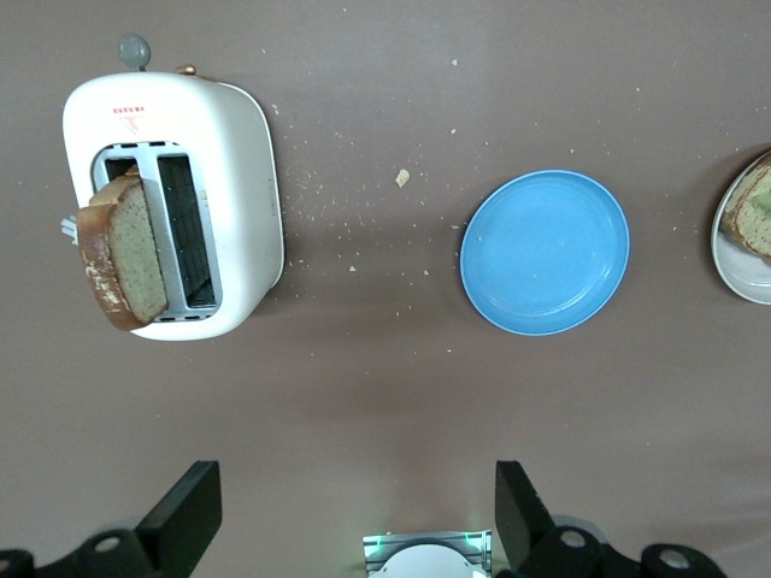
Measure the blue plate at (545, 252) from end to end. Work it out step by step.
Physical size ≈ 19.9 cm
Edges: (482, 314), (606, 190)
Size in pixels = √((606 − 482)² + (314 − 190)²) = 175 px
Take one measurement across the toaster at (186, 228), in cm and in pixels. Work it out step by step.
Physical size ≈ 23.9 cm
Edges: (144, 45), (212, 336)
Size in pixels = √((212 − 144)² + (336 − 45)²) = 299 px
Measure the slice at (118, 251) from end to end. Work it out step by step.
Physical size ≈ 10.6 cm
Edges: (104, 187), (135, 327)
Size in pixels = √((135 − 104)² + (327 − 187)²) = 143 px
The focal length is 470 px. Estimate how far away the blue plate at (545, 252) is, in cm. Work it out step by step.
Depth = focal length × physical size ÷ size in pixels = 470 × 19.9 ÷ 175 = 53.4 cm
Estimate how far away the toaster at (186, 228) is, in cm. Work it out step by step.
Depth = focal length × physical size ÷ size in pixels = 470 × 23.9 ÷ 299 = 37.6 cm
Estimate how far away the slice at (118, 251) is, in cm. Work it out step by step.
Depth = focal length × physical size ÷ size in pixels = 470 × 10.6 ÷ 143 = 34.8 cm
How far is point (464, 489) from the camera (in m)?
0.680
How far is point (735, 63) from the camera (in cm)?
50.0
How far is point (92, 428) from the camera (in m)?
0.630
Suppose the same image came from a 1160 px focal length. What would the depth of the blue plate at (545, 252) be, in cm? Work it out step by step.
Depth = focal length × physical size ÷ size in pixels = 1160 × 19.9 ÷ 175 = 131.9 cm
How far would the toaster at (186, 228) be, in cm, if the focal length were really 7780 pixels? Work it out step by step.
Depth = focal length × physical size ÷ size in pixels = 7780 × 23.9 ÷ 299 = 621.9 cm
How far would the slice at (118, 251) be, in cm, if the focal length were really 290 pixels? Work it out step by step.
Depth = focal length × physical size ÷ size in pixels = 290 × 10.6 ÷ 143 = 21.5 cm
